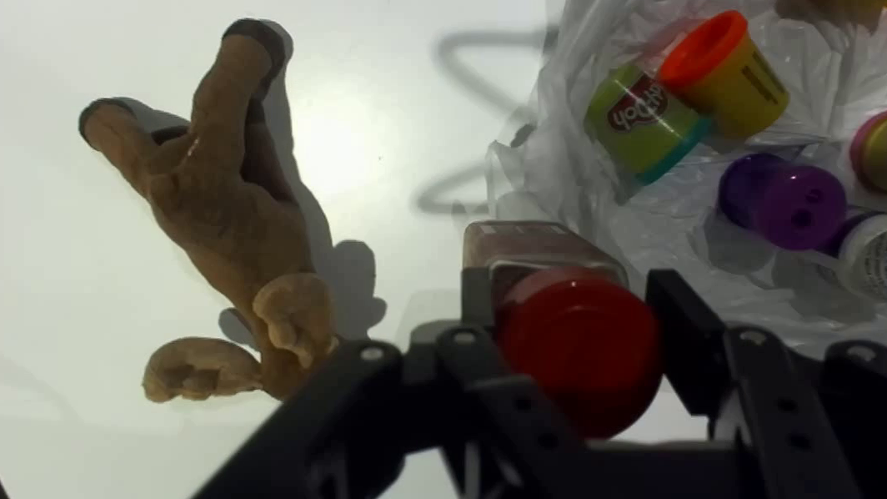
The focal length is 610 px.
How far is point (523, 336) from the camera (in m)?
0.147
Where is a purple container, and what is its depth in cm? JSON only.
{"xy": [781, 197], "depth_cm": 31.5}
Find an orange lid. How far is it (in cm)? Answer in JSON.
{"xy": [704, 49], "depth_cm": 32.4}
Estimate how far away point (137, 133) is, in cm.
32.3
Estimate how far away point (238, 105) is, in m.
0.314
